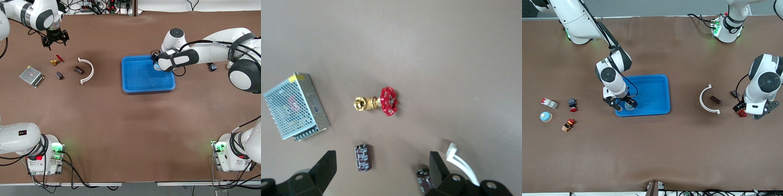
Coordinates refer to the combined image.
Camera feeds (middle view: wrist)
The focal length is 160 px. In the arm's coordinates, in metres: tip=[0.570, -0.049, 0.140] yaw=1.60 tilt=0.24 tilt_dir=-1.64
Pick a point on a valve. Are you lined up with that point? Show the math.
Valve: pixel (379, 104)
Where the gripper would land: (405, 126)
Error right in the picture ~ -0.043 m
Error up in the picture ~ 0.046 m
Picture right, in the arm's axes = (cos(yaw), sin(yaw)) = (cos(1.60), sin(1.60)) = (-0.029, 1.000)
Picture up, in the arm's axes = (-sin(yaw), cos(yaw)) = (-1.000, -0.029)
Move = error right * picture right + error up * picture up = -0.043 * (-0.029, 1.000) + 0.046 * (-1.000, -0.029) = (-0.045, -0.044) m
Target = tip + move = (0.570, -0.049) + (-0.045, -0.044) = (0.525, -0.093) m
Distance to move = sqrt((-0.045)**2 + (-0.044)**2) = 0.063 m
Lined up (within 0.02 m)? 0.063 >= 0.02, so no
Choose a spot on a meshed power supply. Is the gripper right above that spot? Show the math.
Meshed power supply: pixel (295, 106)
Where the gripper would land: (405, 126)
Error right in the picture ~ -0.224 m
Error up in the picture ~ 0.041 m
Picture right, in the arm's axes = (cos(yaw), sin(yaw)) = (cos(1.60), sin(1.60)) = (-0.029, 1.000)
Picture up, in the arm's axes = (-sin(yaw), cos(yaw)) = (-1.000, -0.029)
Move = error right * picture right + error up * picture up = -0.224 * (-0.029, 1.000) + 0.041 * (-1.000, -0.029) = (-0.035, -0.225) m
Target = tip + move = (0.570, -0.049) + (-0.035, -0.225) = (0.535, -0.274) m
Distance to move = sqrt((-0.035)**2 + (-0.225)**2) = 0.228 m
Lined up (within 0.02 m)? 0.228 >= 0.02, so no
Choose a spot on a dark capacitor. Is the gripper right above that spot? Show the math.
Dark capacitor: pixel (363, 157)
Where the gripper would land: (405, 126)
Error right in the picture ~ -0.082 m
Error up in the picture ~ -0.059 m
Picture right, in the arm's axes = (cos(yaw), sin(yaw)) = (cos(1.60), sin(1.60)) = (-0.029, 1.000)
Picture up, in the arm's axes = (-sin(yaw), cos(yaw)) = (-1.000, -0.029)
Move = error right * picture right + error up * picture up = -0.082 * (-0.029, 1.000) + (-0.059) * (-1.000, -0.029) = (0.061, -0.080) m
Target = tip + move = (0.570, -0.049) + (0.061, -0.080) = (0.631, -0.129) m
Distance to move = sqrt(0.061**2 + (-0.080)**2) = 0.101 m
Lined up (within 0.02 m)? 0.101 >= 0.02, so no
